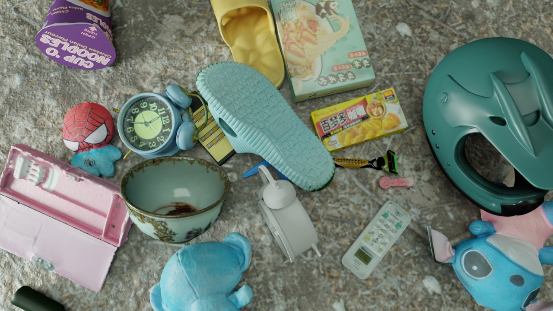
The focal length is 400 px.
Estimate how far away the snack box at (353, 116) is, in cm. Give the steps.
Endpoints: (316, 134), (401, 108)
Physical span: about 15.4 cm
Span in pixels = sqrt((401 - 316)^2 + (134 - 108)^2) = 89 px
Depth = focal length * physical span / span in pixels = 400 * 15.4 / 89 = 69.2 cm
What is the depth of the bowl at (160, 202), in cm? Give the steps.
Endpoints: (119, 187), (230, 187)
Physical span: about 17.2 cm
Span in pixels = 230 - 119 = 111 px
Depth = focal length * physical span / span in pixels = 400 * 17.2 / 111 = 62.0 cm
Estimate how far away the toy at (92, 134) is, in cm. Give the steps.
Endpoints: (93, 102), (93, 174)
Physical span: about 12.2 cm
Span in pixels = 174 - 102 = 72 px
Depth = focal length * physical span / span in pixels = 400 * 12.2 / 72 = 67.8 cm
